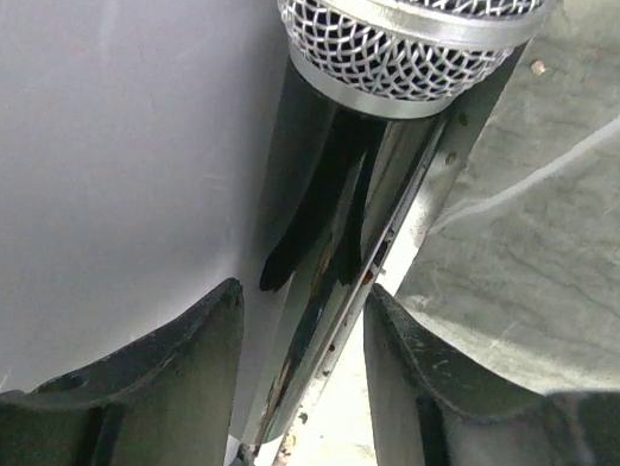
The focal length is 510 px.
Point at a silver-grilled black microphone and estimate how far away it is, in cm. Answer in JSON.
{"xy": [409, 12], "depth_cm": 7.4}
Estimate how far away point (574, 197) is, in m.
0.107
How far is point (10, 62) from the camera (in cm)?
6.2
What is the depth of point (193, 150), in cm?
10.3
